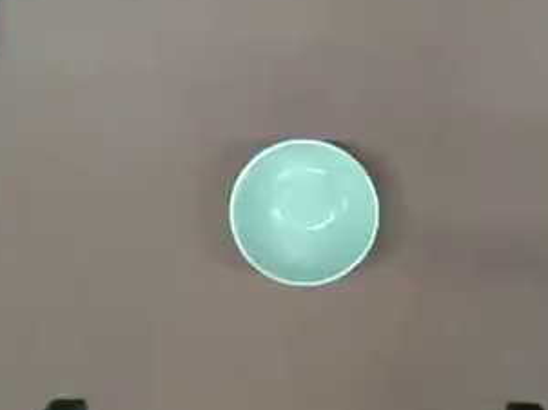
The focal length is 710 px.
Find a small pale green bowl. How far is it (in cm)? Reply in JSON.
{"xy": [305, 204], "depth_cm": 60.5}
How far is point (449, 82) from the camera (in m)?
0.602
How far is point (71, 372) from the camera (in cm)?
64.8
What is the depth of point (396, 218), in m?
0.620
